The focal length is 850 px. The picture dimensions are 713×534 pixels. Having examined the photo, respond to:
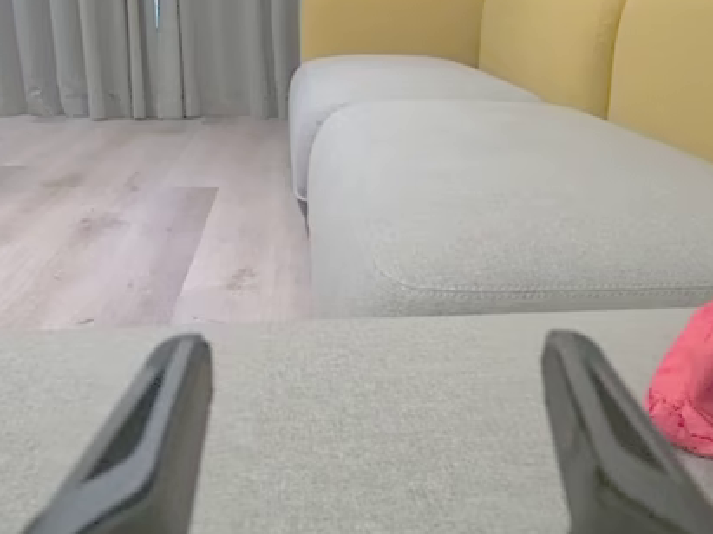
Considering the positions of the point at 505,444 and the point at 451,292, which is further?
the point at 451,292

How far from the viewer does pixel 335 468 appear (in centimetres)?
34.5

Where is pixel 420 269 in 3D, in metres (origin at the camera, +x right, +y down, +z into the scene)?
(0.057, 0.003, 0.744)

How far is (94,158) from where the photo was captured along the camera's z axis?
2921 mm

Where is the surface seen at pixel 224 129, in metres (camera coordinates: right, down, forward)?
(-0.543, -0.570, 3.535)

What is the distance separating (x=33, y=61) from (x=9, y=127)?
0.397m

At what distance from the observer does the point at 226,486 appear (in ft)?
1.092

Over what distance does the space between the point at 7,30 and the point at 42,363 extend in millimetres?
3690

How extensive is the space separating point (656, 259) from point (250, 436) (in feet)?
1.641

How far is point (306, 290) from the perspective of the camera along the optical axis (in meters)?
1.709

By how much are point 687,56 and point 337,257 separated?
2.752ft

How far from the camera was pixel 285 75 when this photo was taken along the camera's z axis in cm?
384.6

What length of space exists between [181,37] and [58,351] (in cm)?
351.1

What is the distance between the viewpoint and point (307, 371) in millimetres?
438

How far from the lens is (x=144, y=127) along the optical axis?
11.755ft

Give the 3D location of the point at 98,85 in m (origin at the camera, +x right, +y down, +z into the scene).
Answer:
(-1.140, -0.801, 3.782)

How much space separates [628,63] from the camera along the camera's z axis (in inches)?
65.64

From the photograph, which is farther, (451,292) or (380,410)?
(451,292)

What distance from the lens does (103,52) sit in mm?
3759

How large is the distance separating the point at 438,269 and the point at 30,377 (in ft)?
1.275
